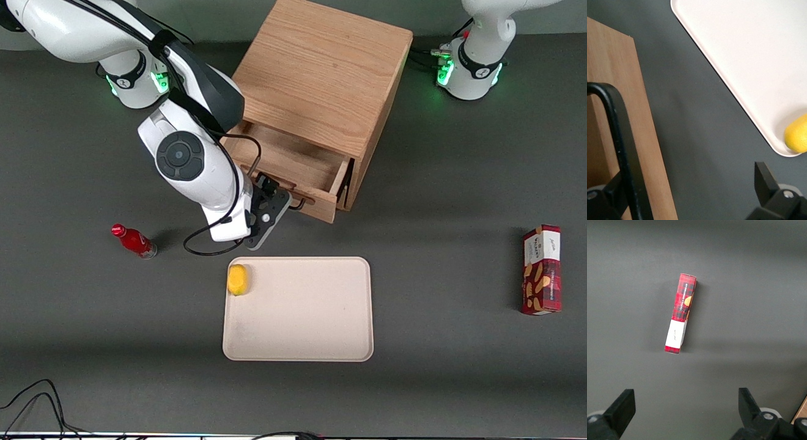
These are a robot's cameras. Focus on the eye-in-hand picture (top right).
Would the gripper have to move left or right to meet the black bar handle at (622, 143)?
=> Left
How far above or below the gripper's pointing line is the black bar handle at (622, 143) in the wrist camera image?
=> 3.2 cm up
